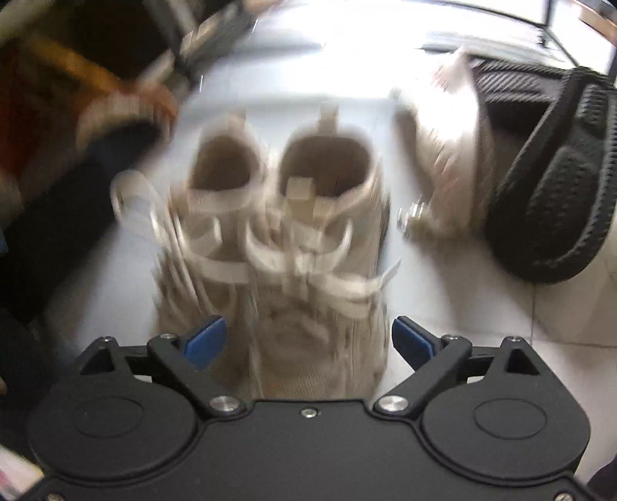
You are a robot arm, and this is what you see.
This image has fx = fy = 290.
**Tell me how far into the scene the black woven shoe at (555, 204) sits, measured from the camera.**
Around 0.185 m

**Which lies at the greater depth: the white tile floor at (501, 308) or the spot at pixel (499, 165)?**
The spot at pixel (499, 165)

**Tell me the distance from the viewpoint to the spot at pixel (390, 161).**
Around 0.308 m

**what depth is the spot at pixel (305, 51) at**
Around 0.450 m

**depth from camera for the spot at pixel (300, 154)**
Around 0.223 m

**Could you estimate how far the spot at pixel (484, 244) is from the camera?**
Around 0.251 m

